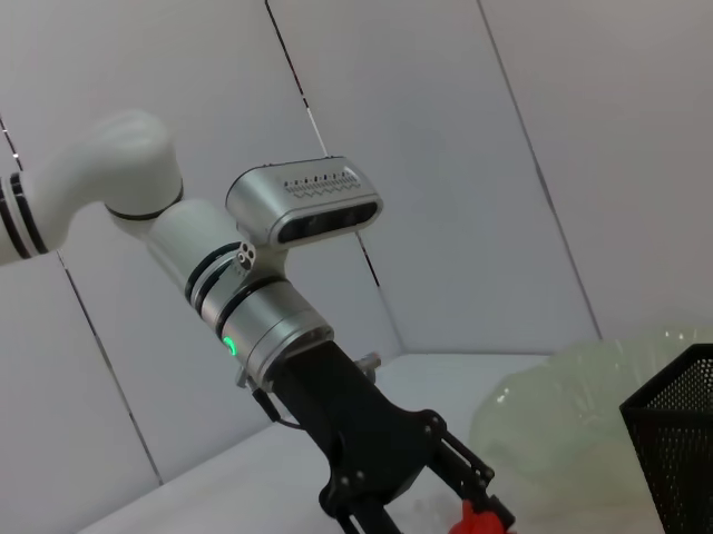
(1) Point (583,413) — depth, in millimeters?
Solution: 543 mm
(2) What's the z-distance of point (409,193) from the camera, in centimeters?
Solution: 89.2 cm
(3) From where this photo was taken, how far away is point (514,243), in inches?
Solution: 30.1 in
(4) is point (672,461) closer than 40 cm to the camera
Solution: yes
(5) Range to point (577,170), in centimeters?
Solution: 65.4 cm
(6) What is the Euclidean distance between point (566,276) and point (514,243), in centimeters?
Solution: 7.4 cm
